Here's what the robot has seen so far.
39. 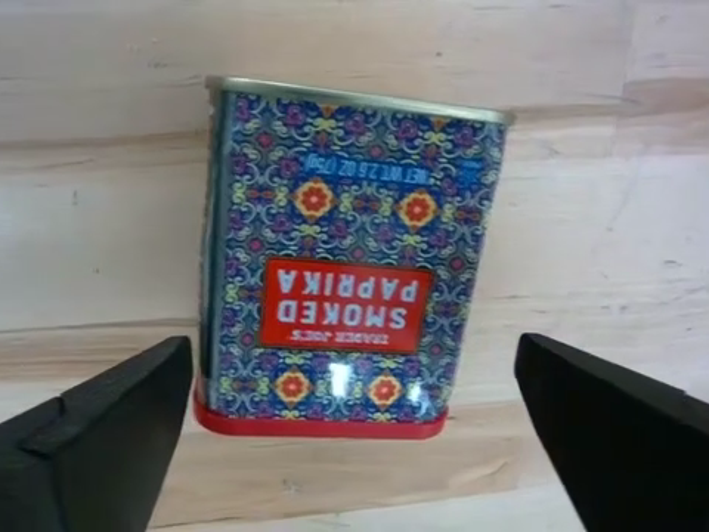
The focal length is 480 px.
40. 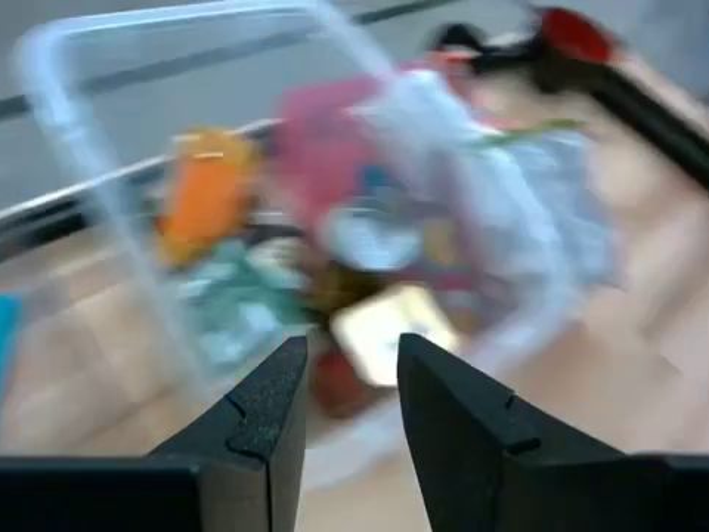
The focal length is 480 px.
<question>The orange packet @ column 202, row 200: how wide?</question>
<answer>Close to 0.056 m.</answer>
